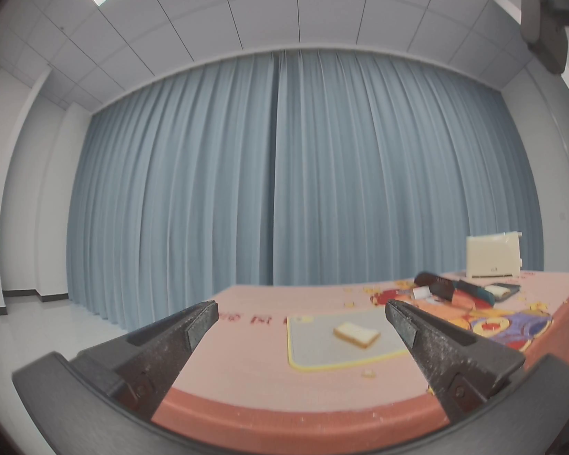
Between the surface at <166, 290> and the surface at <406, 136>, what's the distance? 2318 mm
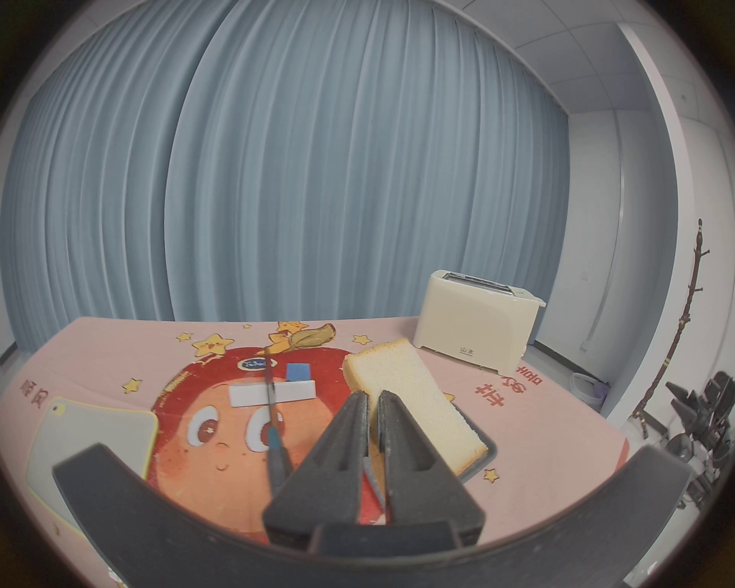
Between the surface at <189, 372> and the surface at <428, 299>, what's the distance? 444 mm
